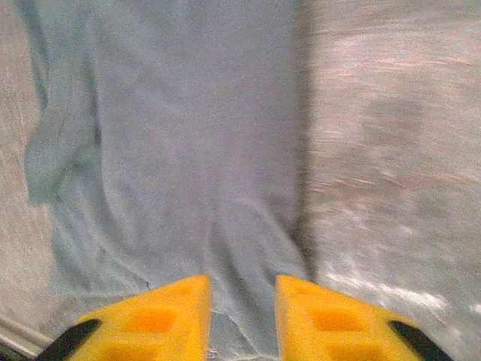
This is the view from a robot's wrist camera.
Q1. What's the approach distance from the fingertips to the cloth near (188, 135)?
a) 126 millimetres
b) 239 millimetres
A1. a)

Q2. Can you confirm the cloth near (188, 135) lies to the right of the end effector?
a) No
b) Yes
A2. a)

